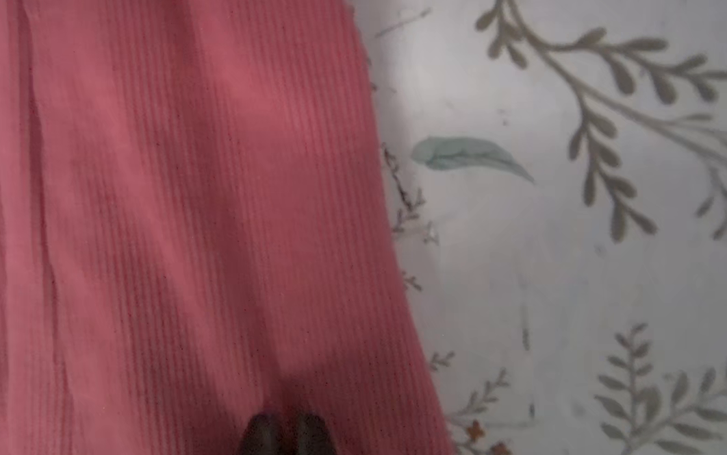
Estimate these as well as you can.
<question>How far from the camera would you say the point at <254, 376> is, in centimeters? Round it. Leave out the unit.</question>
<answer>10</answer>
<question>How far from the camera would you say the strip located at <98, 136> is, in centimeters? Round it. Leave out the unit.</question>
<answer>9</answer>
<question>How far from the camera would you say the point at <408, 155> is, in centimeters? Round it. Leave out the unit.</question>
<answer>10</answer>
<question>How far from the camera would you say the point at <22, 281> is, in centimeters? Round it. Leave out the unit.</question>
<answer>9</answer>
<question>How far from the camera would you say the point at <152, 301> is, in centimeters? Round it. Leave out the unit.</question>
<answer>9</answer>
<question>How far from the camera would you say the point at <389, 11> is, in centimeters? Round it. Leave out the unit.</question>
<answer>10</answer>
